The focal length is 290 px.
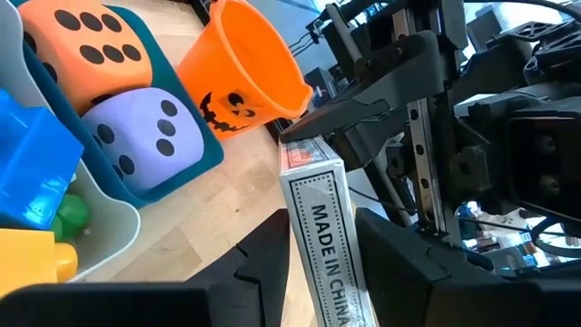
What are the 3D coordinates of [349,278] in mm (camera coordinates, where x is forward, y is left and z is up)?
(92, -18, -35)

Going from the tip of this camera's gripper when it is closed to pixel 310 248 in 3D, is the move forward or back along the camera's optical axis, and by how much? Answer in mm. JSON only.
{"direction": "back", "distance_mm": 21}

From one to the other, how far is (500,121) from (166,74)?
292 mm

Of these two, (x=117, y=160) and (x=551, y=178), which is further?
(x=117, y=160)

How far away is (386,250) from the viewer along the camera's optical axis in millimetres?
77

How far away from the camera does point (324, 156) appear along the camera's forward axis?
0.091 metres

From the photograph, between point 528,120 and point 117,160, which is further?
point 117,160

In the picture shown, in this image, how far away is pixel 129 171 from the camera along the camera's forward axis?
234 millimetres

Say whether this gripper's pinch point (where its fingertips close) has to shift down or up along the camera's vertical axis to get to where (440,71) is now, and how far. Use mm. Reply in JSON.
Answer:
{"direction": "up", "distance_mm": 62}

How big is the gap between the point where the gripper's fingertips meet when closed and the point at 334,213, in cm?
2.4

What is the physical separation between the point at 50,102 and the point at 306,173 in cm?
22.8

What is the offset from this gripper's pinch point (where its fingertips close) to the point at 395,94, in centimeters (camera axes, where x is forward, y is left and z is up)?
(3.1, -3.9, 5.3)

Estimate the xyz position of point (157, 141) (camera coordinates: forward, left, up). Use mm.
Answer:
(243, 113, 21)

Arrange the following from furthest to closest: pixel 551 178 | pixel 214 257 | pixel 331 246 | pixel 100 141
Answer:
1. pixel 214 257
2. pixel 100 141
3. pixel 551 178
4. pixel 331 246

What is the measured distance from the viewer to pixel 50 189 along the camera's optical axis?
0.164 m

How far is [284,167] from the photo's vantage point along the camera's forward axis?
0.086m

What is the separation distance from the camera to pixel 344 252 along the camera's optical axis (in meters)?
0.090

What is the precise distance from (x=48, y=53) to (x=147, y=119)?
0.257 ft

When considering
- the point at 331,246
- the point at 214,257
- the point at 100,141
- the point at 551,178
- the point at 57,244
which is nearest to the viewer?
the point at 331,246

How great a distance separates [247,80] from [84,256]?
206 mm

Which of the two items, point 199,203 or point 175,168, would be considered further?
point 199,203

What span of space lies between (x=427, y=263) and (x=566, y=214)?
109 millimetres

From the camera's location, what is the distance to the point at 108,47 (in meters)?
0.241

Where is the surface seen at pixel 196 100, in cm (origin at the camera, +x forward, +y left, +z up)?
(34.5, 11.3, 7.8)

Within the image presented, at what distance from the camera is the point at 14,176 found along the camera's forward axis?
0.145 metres

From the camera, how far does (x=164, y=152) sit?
0.245m

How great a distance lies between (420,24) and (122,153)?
22.6 cm
